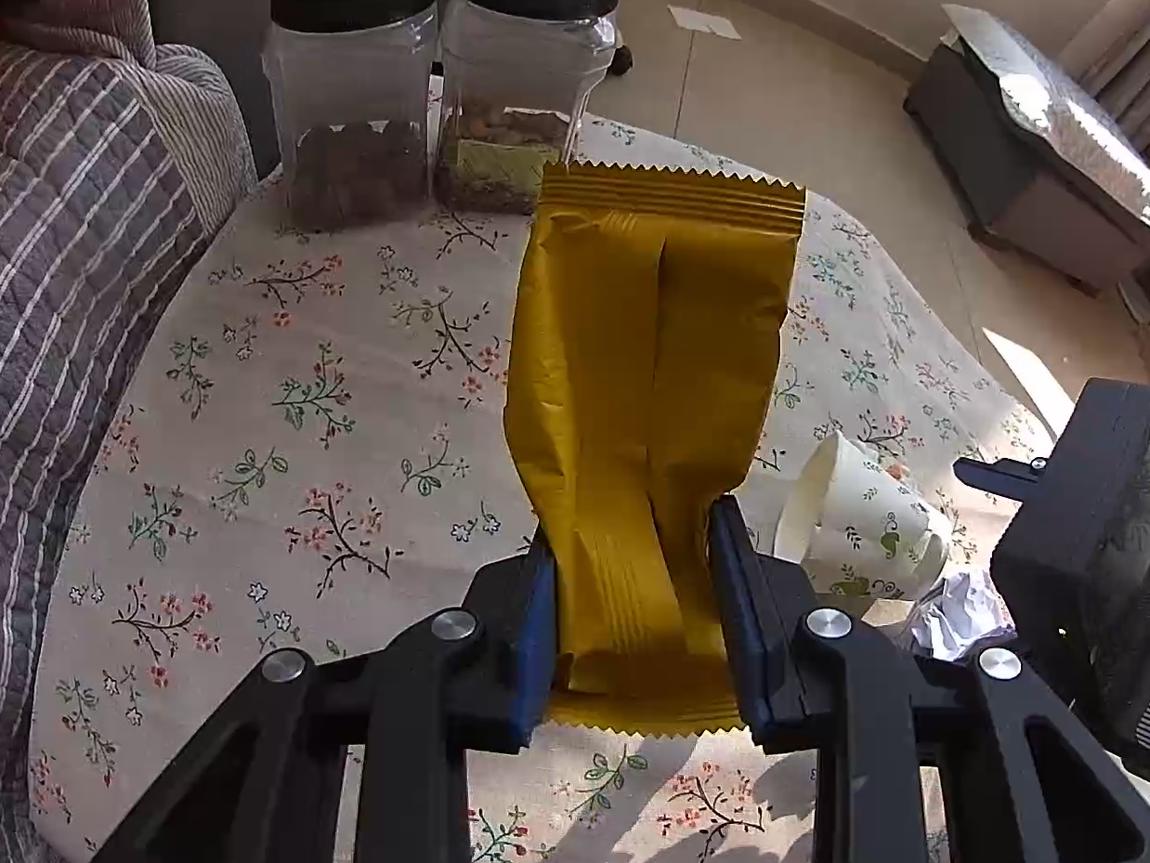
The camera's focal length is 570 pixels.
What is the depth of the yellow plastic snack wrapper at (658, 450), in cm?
10.9
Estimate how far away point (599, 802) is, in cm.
20.0
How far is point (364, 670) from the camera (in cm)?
6.9
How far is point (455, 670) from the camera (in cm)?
7.0
